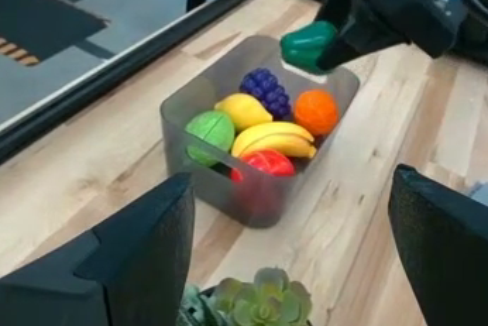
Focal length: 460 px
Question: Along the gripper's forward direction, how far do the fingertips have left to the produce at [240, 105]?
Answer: about 36.7 cm

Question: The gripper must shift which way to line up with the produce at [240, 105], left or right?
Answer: left

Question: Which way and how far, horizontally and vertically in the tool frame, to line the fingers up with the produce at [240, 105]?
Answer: 1.9 cm left and 10.7 cm down

